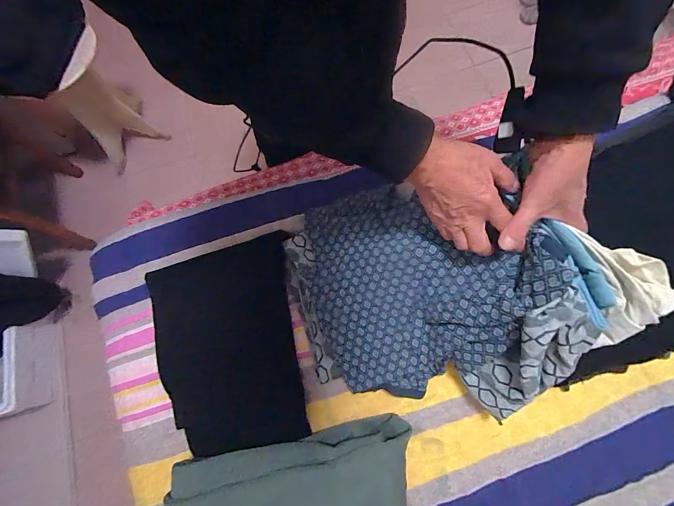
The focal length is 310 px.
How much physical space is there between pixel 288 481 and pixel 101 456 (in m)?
1.042

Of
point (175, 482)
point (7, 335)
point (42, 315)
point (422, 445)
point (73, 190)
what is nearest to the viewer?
point (175, 482)

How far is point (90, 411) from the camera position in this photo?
106.8 cm

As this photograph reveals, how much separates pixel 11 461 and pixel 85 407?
0.199 m

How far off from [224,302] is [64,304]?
0.917m

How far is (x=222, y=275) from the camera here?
22.82 inches

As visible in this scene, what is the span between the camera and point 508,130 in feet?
1.155

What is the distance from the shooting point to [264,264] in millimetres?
585

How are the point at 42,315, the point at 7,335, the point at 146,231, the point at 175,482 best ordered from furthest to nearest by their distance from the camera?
the point at 42,315 → the point at 7,335 → the point at 146,231 → the point at 175,482

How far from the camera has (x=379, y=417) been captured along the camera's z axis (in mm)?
489

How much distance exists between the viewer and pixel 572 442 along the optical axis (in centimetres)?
48.8

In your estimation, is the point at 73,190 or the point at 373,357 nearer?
the point at 373,357

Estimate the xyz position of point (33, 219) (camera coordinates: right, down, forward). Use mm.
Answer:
(-1007, -113, 1021)

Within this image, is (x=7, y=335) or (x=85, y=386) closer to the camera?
(x=7, y=335)

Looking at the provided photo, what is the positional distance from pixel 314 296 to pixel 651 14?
19.27 inches

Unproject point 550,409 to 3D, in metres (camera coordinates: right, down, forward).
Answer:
(0.348, 0.255, 0.501)

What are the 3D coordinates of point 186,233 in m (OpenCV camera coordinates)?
(-0.300, -0.039, 0.614)

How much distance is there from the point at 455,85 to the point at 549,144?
1357 millimetres

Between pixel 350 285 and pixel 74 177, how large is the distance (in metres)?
1.279

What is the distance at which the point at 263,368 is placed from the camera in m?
0.537

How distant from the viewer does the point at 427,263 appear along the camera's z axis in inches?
18.36

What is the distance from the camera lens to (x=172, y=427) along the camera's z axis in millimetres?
514

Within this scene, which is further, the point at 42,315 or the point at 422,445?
the point at 42,315
